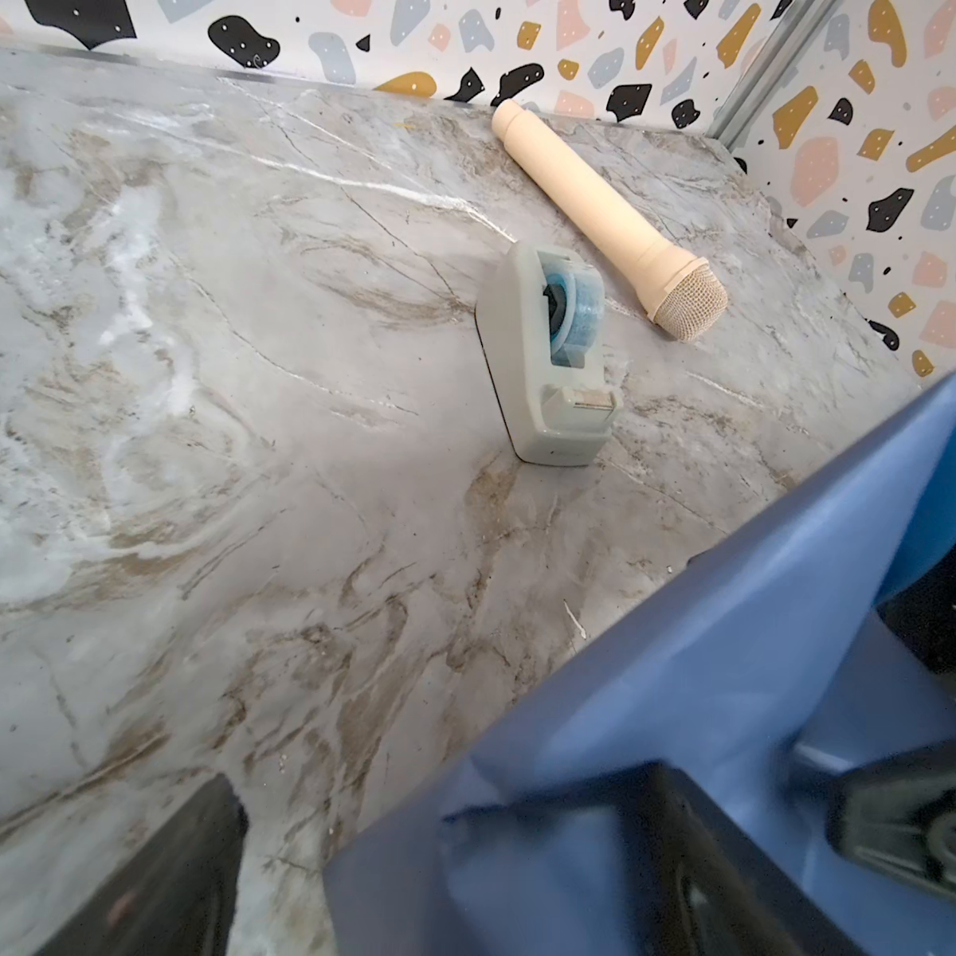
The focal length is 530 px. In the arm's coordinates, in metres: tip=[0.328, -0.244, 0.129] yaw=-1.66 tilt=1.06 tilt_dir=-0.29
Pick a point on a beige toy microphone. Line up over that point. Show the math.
Beige toy microphone: at (683, 296)
Spot straight below the gripper: (330, 841)
Error right in the picture: about 0.204 m
Error up in the picture: about 0.301 m
Picture right, in the arm's axes = (cos(yaw), sin(yaw)) = (cos(-1.66), sin(-1.66)) = (-0.089, -0.996)
Picture up, in the arm's axes = (-sin(yaw), cos(yaw)) = (0.996, -0.089)
Move = error right * picture right + error up * picture up = 0.204 * (-0.089, -0.996) + 0.301 * (0.996, -0.089) = (0.282, -0.230) m
Target = tip + move = (0.328, -0.244) + (0.282, -0.230) = (0.610, -0.474) m
Length of the move = sqrt(0.282^2 + (-0.230)^2) = 0.364 m
Lined up before moving (within 0.02 m)? 0.364 >= 0.02, so no
